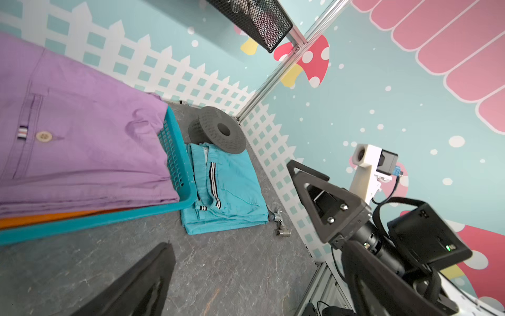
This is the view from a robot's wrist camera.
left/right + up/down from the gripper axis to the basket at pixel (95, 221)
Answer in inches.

7.9 left, then 3.4 down

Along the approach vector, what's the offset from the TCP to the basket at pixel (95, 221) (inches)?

4.0

